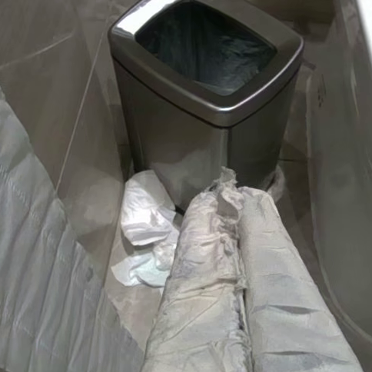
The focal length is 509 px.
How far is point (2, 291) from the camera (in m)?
0.229
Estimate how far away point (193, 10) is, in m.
0.673
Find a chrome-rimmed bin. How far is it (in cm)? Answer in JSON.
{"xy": [206, 92], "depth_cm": 59.2}
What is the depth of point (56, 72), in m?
0.524
